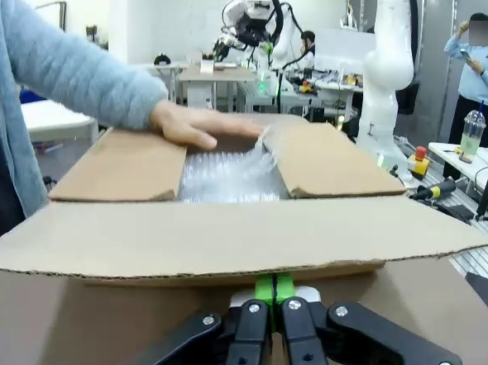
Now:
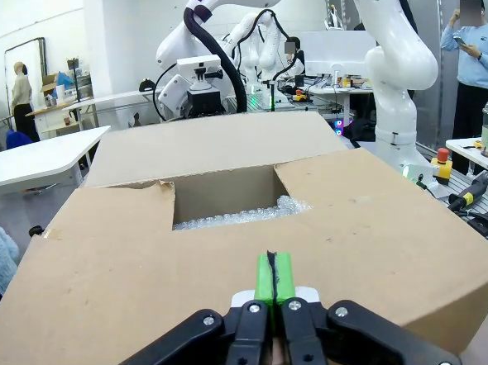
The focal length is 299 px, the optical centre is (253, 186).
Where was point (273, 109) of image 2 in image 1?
[278, 96]
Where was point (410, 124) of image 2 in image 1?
[390, 120]
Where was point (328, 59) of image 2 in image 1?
[337, 57]
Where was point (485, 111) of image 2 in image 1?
[466, 120]
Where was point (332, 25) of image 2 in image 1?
[346, 24]
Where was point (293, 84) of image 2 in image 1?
[301, 76]
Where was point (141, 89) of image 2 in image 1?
[156, 63]
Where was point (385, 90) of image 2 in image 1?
[370, 88]
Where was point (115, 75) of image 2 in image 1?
[132, 46]
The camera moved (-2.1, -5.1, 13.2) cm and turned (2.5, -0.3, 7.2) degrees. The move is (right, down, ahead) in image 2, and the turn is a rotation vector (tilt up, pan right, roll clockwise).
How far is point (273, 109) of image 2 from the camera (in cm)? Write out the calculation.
In image 1: (278, 96)
Lens distortion: small
With the camera's turn undone = (278, 96) rotated by (-2.5, 0.3, -7.2) degrees = (269, 108)
Shift in x = 269 - 273 = -4 px, too small to triangulate
Depth: about 204.6 cm
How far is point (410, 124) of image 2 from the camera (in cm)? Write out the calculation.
In image 1: (390, 120)
Lens distortion: too large to triangulate
Depth: about 67.2 cm
